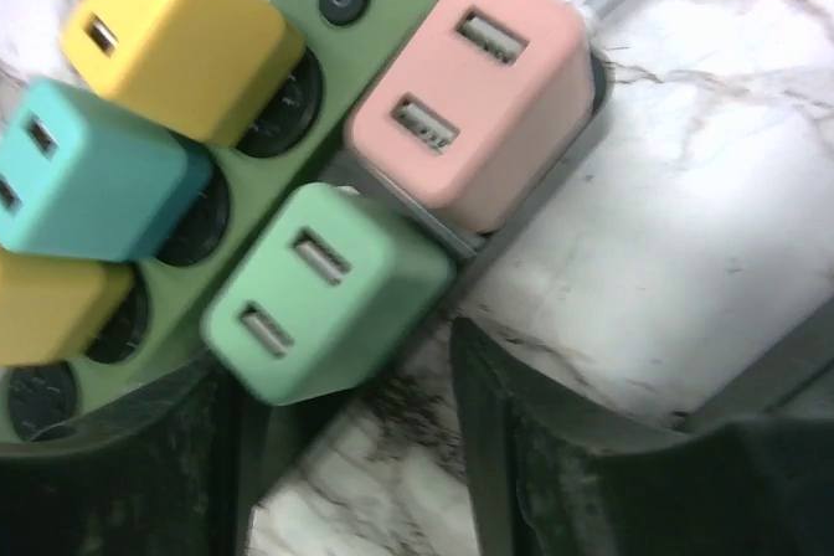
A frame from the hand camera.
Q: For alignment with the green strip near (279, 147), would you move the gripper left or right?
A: Left, no doubt.
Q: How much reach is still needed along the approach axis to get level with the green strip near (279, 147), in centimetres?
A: The green strip near (279, 147) is 4 cm ahead.
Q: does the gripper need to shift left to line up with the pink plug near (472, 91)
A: No.
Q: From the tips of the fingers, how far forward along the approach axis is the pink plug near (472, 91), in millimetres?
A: I'd say 6 mm.
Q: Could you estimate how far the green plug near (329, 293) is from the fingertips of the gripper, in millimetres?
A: That's about 54 mm.
